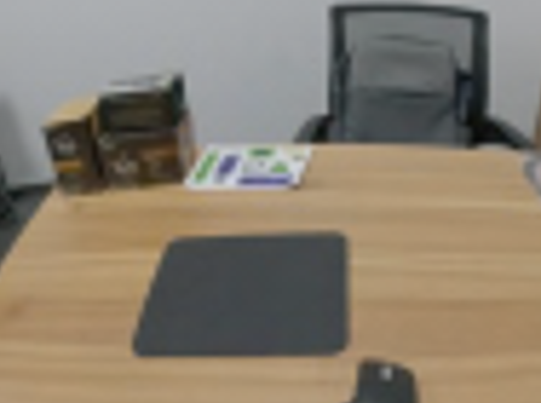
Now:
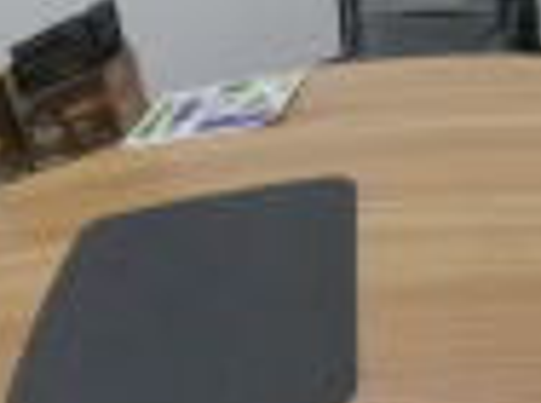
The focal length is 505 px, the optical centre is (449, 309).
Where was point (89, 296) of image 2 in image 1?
[185, 287]
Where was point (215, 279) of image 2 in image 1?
[269, 285]
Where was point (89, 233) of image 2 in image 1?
[174, 247]
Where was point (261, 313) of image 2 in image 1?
[297, 306]
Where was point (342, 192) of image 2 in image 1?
[339, 242]
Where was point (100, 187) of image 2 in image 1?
[173, 214]
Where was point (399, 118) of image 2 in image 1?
[374, 195]
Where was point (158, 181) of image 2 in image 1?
[218, 218]
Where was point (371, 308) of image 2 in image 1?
[354, 307]
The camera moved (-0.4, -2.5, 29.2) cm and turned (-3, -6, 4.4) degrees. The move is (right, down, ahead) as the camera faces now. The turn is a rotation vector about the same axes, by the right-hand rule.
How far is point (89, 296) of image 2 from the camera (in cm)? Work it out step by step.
Same point in image 1: (185, 287)
Lens distortion: too large to triangulate
Estimated depth ~ 29.9 cm
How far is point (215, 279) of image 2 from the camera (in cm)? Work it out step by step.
Same point in image 1: (269, 285)
Lens distortion: too large to triangulate
Estimated depth ~ 30.7 cm
